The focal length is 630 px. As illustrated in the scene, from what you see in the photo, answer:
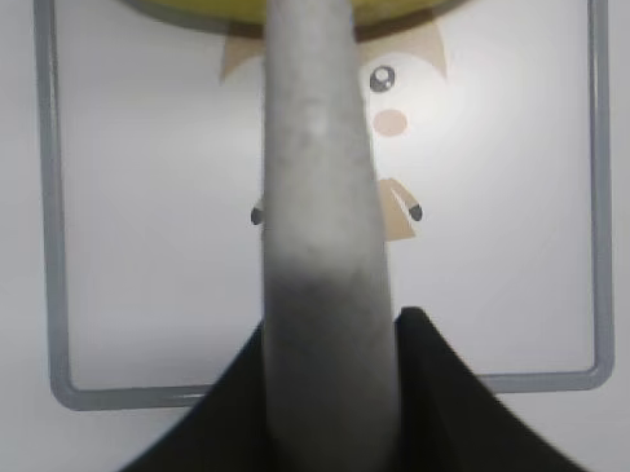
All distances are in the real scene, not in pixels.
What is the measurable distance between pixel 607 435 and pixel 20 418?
24.0 centimetres

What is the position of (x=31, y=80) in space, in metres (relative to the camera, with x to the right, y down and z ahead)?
(-0.112, -0.061, 0.259)

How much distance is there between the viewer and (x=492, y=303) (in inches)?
10.00

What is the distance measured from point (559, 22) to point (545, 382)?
0.145 meters

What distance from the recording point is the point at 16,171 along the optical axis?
26.2 cm

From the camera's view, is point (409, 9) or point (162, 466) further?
point (409, 9)

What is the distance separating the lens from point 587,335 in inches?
9.96

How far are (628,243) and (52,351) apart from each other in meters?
0.237

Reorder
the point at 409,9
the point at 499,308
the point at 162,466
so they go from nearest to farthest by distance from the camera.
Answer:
the point at 162,466
the point at 409,9
the point at 499,308

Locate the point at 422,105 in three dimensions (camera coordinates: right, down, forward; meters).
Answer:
(0.043, -0.052, 0.250)

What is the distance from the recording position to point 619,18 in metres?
0.248

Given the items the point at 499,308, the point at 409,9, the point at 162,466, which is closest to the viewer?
the point at 162,466

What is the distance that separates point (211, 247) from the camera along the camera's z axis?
256 millimetres

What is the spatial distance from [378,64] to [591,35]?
86mm

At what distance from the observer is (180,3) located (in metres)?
0.233

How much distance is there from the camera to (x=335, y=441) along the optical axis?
87mm

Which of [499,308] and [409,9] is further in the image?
[499,308]

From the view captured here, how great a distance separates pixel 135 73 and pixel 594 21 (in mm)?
182

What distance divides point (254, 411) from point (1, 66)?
8.89 inches

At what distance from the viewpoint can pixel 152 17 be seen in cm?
25.3

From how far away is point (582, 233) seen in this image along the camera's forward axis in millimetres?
251

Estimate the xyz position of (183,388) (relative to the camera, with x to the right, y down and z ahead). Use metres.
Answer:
(-0.053, 0.061, 0.260)
